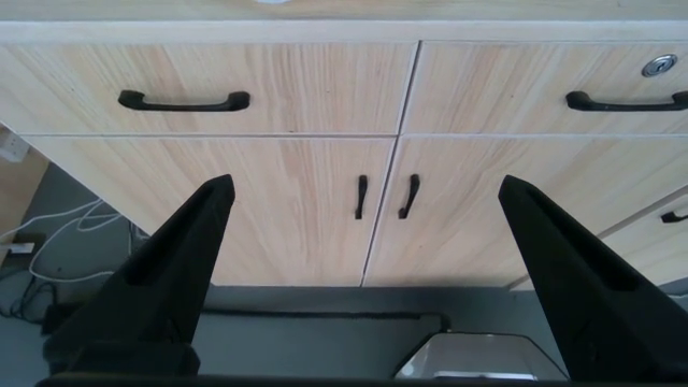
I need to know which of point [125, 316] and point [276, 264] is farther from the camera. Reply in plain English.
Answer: My answer is point [276, 264].
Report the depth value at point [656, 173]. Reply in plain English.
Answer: 0.510 m.
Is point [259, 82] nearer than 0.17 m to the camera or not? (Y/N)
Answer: N
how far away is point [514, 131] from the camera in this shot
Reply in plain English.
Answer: It's about 0.419 m away.
